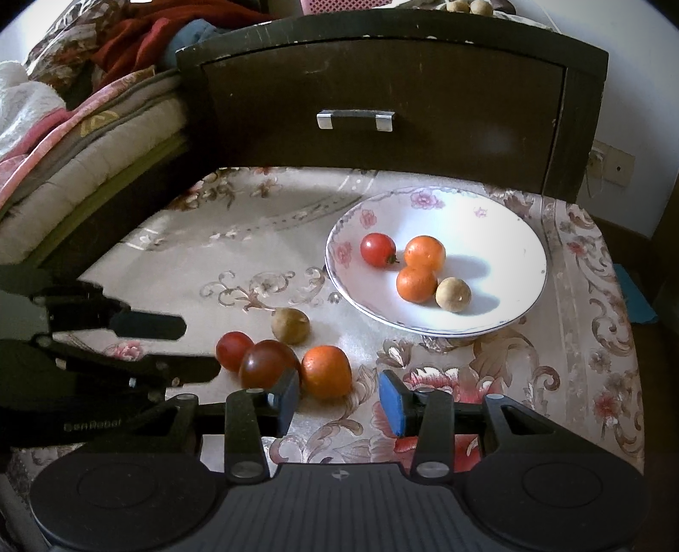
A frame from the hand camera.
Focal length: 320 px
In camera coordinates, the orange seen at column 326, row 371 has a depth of 185 millimetres.
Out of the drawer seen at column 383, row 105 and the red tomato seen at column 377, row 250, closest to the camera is the red tomato.
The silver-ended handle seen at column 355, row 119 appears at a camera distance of 332 millimetres.
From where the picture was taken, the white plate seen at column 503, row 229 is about 267 millimetres away.
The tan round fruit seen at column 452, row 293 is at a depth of 215 millimetres.
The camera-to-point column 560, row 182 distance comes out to 292 millimetres.
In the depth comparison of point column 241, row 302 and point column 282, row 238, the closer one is point column 241, row 302.
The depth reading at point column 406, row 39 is 260 millimetres.
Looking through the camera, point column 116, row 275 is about 315 millimetres away.
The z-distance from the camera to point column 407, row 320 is 225 millimetres.
